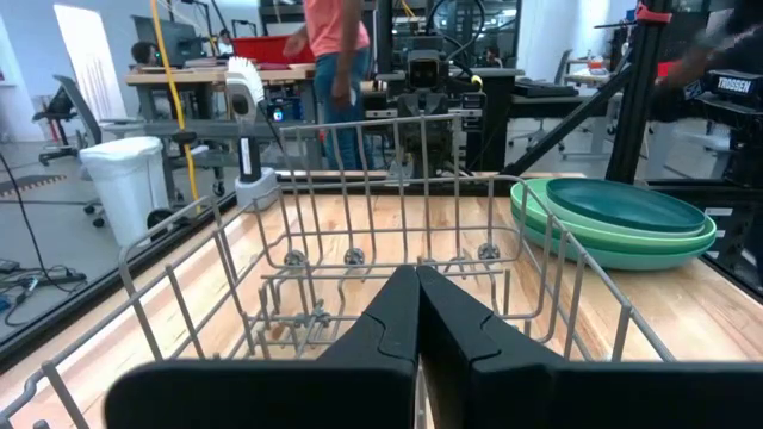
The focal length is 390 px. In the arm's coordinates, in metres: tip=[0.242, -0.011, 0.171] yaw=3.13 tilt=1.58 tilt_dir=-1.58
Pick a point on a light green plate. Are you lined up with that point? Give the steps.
Light green plate: pixel (628, 243)
Where the gripper would land if lowered vertically: below the picture
Gap right in the picture ≈ 0.261 m
Gap up in the picture ≈ 0.306 m
Picture right, in the arm's axes = (cos(yaw), sin(yaw)) = (cos(3.13), sin(3.13)) = (-1.000, 0.012)
Picture up, in the arm's axes = (-sin(yaw), cos(yaw)) = (-0.012, -1.000)
Move = gap right * picture right + gap up * picture up = 0.261 * (-1.000, 0.012) + 0.306 * (-0.012, -1.000) = (-0.265, -0.303) m
Goal = tip + move = (0.242, -0.011) + (-0.265, -0.303) = (-0.023, -0.314) m
Length of the move = sqrt((-0.265)^2 + (-0.303)^2) = 0.403 m
Lined up (within 0.02 m)? 0.403 >= 0.02, so no
